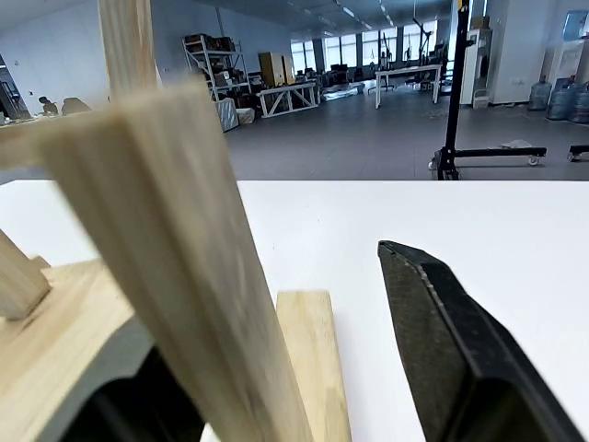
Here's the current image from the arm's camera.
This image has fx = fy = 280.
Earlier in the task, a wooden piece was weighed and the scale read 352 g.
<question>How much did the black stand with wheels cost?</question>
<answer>Can't tell from the photo.</answer>
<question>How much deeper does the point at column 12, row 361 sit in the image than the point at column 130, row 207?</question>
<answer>By about 5.0 inches.</answer>
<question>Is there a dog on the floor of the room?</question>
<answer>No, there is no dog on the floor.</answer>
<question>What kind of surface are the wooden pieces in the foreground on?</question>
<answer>They are on a smooth white tabletop.</answer>
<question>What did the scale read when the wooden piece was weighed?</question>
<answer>The scale read 352 g.</answer>
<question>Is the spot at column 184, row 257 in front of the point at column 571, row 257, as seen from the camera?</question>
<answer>Yes</answer>
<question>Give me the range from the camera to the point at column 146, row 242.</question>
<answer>About 1.6 inches from the camera.</answer>
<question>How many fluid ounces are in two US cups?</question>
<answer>Two US cups hold 16 US fluid ounces.</answer>
